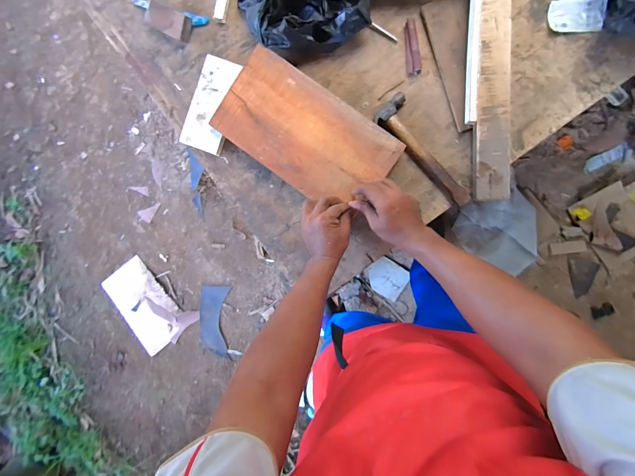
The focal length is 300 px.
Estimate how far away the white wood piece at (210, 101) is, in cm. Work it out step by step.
Opposite edges: (228, 60), (198, 149)
Real span across the line of sight ≈ 20.1 cm
Apparent span = √((228 − 198)² + (149 − 60)²) = 94 px
Distance = focal length × real span / apparent span = 300 × 20.1 / 94 = 64.1 cm
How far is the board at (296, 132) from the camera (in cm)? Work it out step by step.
Opposite edges: (237, 75), (384, 178)
Real span across the line of sight ≈ 35.5 cm
Apparent span = √((384 − 237)² + (178 − 75)²) = 179 px
Distance = focal length × real span / apparent span = 300 × 35.5 / 179 = 59.5 cm
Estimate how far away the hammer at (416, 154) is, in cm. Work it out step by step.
Opposite edges: (388, 100), (459, 206)
Real span across the line of sight ≈ 25.5 cm
Apparent span = √((459 − 388)² + (206 − 100)²) = 128 px
Distance = focal length × real span / apparent span = 300 × 25.5 / 128 = 59.8 cm
